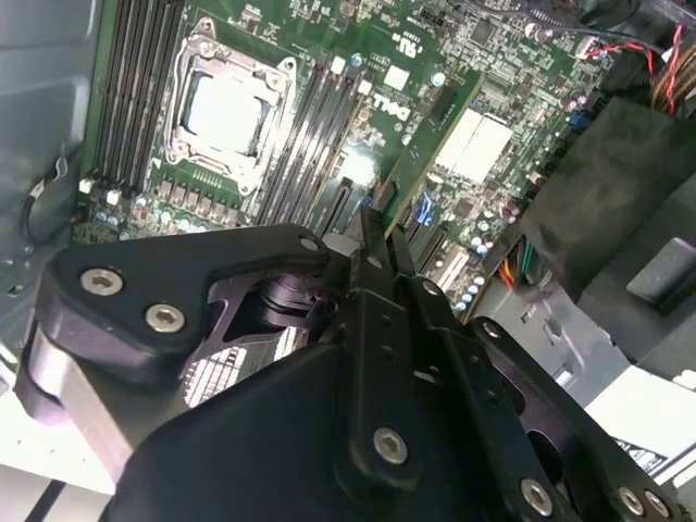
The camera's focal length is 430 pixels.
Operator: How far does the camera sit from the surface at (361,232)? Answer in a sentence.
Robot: Its depth is about 14.4 centimetres.
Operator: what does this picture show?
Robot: a black robotic gripper is held over a green circuit board inside an open computer case.
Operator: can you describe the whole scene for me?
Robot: a black gripper with silver screws fills the lower part of the view, reaching over the inside of an open computer. behind it is a green motherboard with a cpu socket, long dark memory slots and lots of small components. there are grey metal case walls on the left, and black parts and colourful wires on the right.
